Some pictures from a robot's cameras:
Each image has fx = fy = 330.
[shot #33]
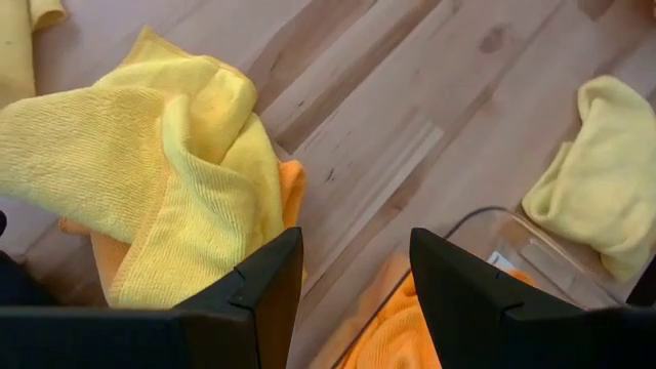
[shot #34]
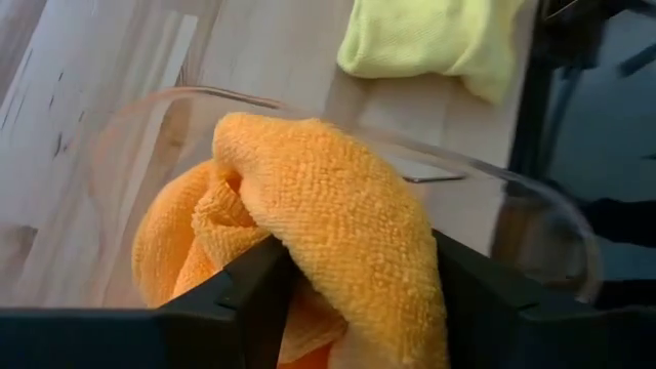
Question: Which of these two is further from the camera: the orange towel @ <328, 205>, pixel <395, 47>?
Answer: pixel <395, 47>

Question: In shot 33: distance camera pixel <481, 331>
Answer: 2.6 inches

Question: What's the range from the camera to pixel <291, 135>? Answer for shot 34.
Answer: 3.8 inches

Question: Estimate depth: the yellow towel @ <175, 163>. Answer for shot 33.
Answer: 7.9 inches

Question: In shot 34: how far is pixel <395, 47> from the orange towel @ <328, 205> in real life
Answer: 5.8 inches

